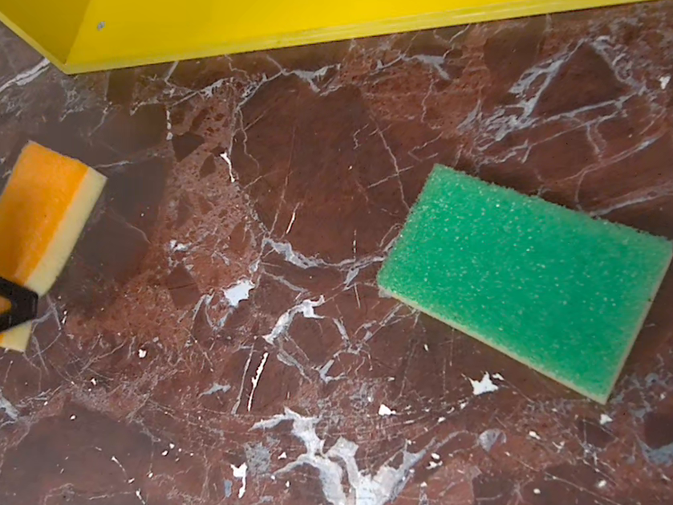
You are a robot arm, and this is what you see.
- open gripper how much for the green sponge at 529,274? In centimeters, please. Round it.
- 7 centimeters.
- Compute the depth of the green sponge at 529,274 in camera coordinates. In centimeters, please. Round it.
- 25 centimeters.
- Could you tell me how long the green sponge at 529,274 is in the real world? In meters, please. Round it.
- 0.11 meters.
